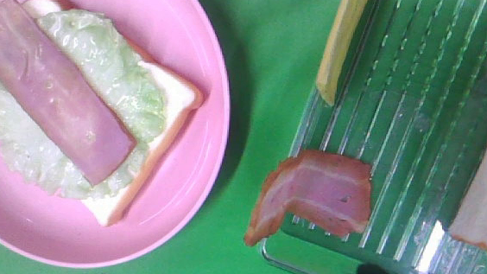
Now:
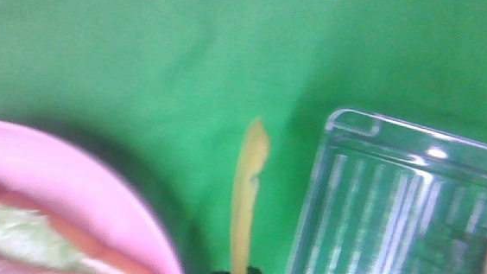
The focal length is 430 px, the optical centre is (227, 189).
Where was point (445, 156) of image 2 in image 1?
out of view
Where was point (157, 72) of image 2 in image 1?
out of view
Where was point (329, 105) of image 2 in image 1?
out of view
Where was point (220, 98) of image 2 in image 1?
out of view
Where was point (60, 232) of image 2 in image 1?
[121, 36]
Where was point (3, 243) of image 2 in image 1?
[72, 45]
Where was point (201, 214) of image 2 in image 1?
[247, 33]
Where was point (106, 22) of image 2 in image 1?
out of view
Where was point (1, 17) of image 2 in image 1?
out of view
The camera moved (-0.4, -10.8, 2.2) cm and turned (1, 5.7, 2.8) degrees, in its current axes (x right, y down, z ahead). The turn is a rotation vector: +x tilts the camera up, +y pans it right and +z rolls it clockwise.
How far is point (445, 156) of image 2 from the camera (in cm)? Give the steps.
In image 1: out of view, so can't triangulate
Depth: about 23.4 cm
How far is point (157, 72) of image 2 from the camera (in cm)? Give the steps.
In image 1: out of view, so can't triangulate
Depth: about 23.9 cm
